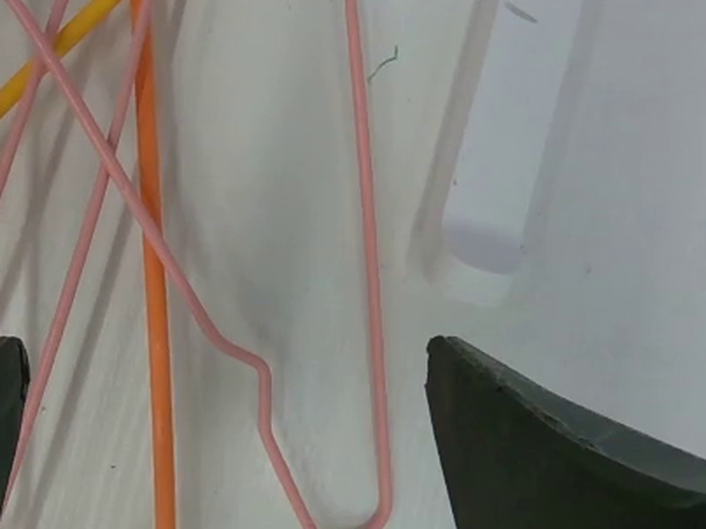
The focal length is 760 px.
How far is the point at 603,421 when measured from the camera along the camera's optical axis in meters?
0.108

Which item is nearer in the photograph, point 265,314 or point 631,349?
point 265,314

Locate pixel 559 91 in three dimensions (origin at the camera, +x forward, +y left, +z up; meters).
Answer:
(0.291, -0.073, 0.063)

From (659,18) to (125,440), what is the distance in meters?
0.248

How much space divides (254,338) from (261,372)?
0.47 inches

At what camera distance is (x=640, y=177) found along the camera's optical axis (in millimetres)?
298

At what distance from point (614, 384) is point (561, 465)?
0.214 metres

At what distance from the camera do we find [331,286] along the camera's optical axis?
0.888 ft

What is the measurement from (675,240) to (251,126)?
6.40 inches

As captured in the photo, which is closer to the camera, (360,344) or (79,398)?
(79,398)

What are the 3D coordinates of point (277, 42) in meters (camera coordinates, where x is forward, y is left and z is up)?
(0.266, 0.027, 0.078)

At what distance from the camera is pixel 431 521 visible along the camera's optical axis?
279 millimetres

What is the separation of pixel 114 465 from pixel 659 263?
21.1cm

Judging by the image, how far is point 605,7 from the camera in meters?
0.296

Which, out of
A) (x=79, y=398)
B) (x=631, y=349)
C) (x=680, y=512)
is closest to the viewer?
(x=680, y=512)

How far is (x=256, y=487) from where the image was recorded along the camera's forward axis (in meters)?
0.264

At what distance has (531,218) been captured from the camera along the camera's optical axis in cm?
28.8

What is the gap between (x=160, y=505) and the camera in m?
0.243

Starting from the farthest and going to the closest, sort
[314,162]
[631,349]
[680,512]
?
[631,349], [314,162], [680,512]

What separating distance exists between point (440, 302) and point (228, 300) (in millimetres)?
76

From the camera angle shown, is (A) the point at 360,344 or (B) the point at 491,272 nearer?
(B) the point at 491,272

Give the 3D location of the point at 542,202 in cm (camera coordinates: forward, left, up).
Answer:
(28.9, -6.7, 2.3)

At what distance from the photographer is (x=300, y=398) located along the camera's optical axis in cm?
26.8
